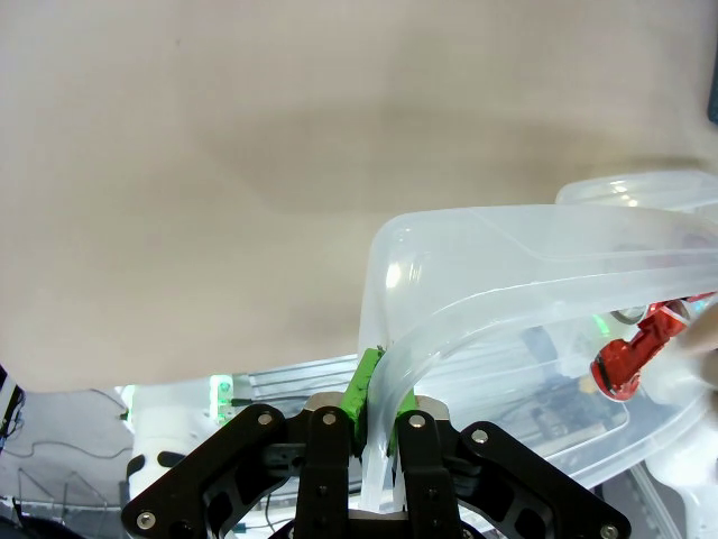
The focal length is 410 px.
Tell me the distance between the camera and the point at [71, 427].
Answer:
1.693 m
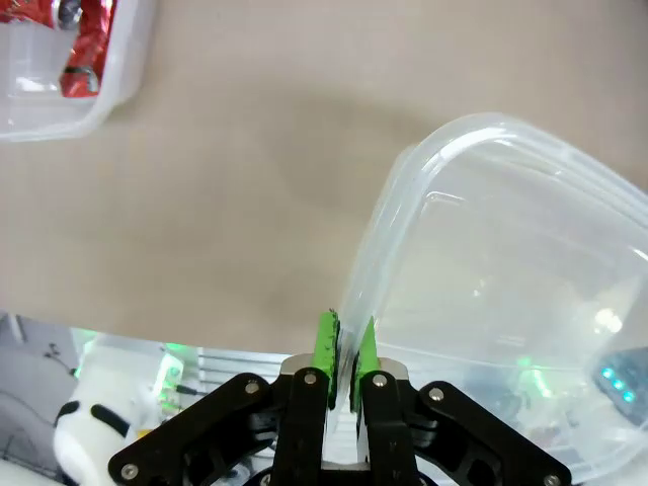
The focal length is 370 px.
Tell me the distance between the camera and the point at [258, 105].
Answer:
0.292 m
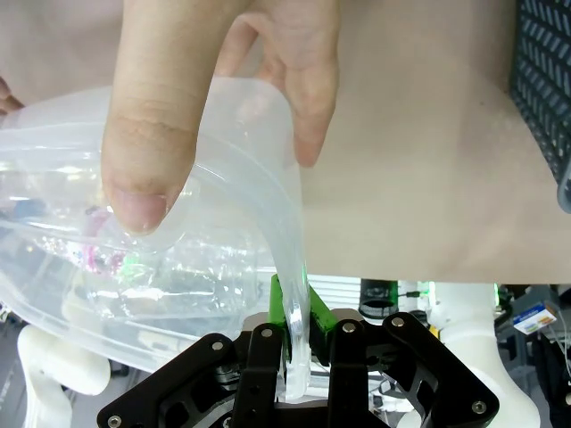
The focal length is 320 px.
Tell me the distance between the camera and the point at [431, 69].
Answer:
0.224 m
